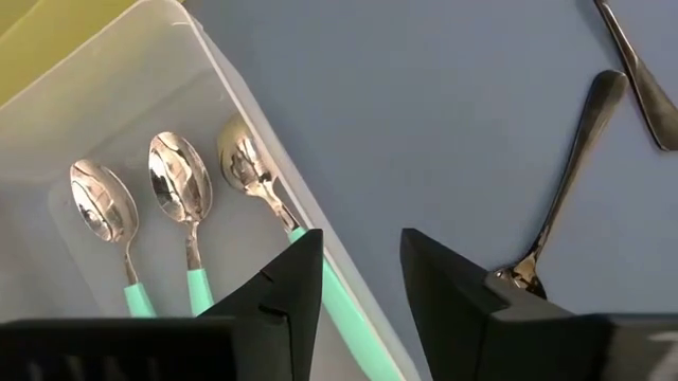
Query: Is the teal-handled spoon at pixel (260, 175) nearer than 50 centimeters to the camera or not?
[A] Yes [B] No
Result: A
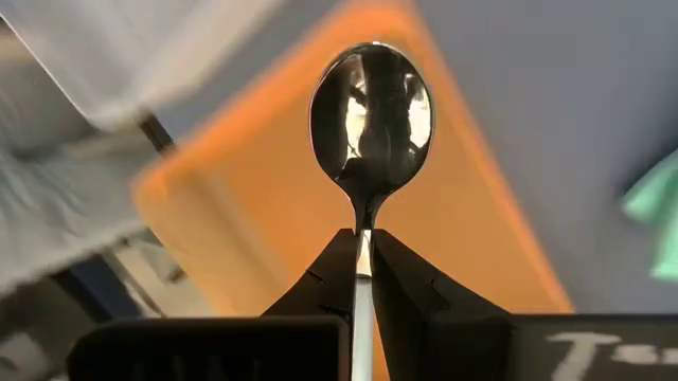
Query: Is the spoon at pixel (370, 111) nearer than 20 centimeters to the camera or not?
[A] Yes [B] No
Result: A
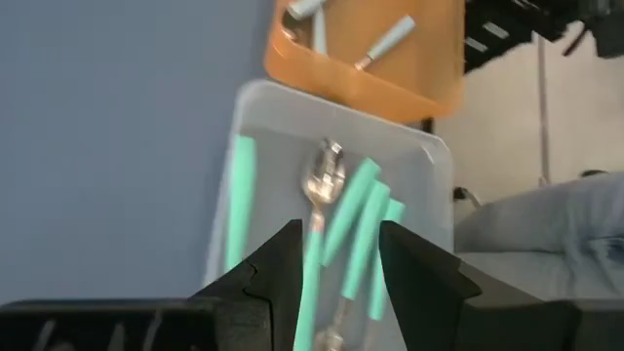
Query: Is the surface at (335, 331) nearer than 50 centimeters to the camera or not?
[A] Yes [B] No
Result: A
